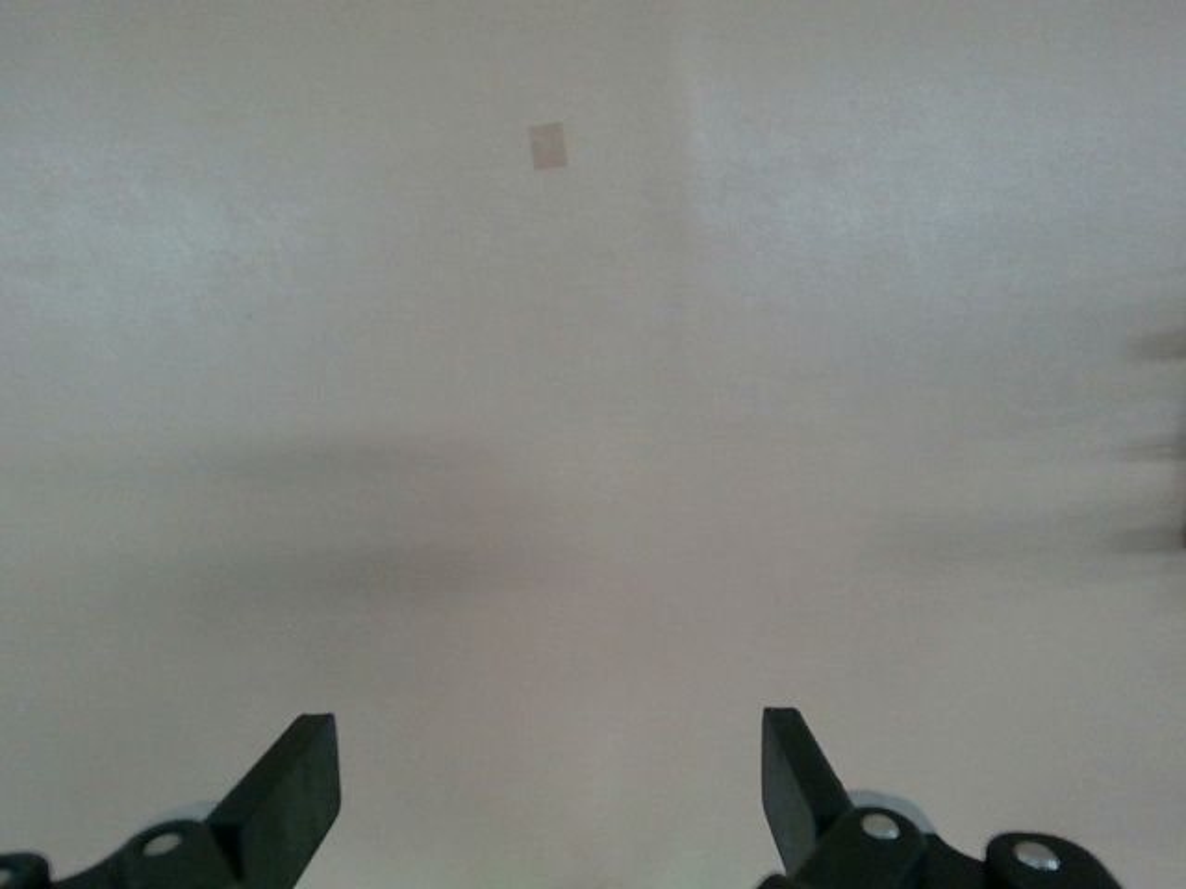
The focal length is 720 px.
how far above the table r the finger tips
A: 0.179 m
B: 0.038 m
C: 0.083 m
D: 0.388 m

D: 0.388 m

